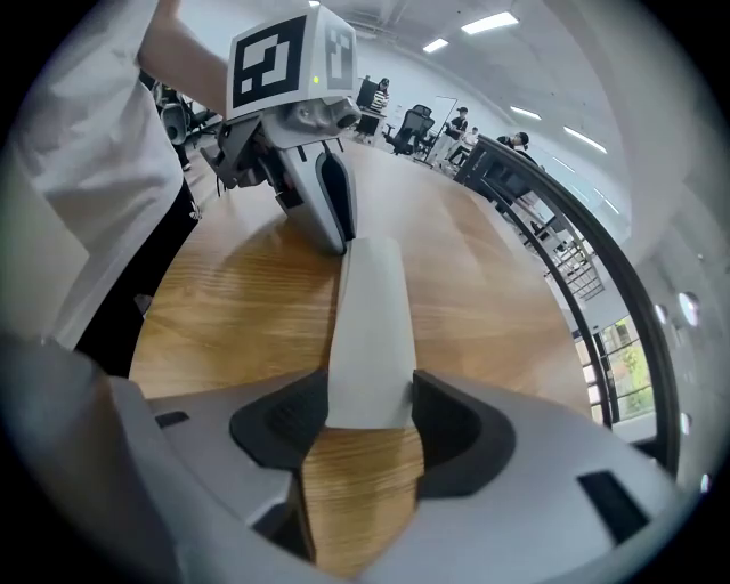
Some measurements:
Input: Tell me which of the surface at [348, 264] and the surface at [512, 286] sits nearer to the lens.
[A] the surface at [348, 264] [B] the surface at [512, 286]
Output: [A] the surface at [348, 264]
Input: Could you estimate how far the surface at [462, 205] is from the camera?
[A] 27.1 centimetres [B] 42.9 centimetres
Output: [B] 42.9 centimetres
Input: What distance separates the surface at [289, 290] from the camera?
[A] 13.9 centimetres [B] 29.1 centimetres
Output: [A] 13.9 centimetres
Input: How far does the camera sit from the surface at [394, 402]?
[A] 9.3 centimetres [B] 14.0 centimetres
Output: [A] 9.3 centimetres
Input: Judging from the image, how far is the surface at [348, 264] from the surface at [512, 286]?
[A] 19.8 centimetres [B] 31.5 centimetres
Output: [B] 31.5 centimetres
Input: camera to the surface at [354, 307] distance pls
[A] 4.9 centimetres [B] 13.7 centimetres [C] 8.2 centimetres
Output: [B] 13.7 centimetres
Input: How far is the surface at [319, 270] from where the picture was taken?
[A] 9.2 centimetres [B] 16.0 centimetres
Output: [B] 16.0 centimetres
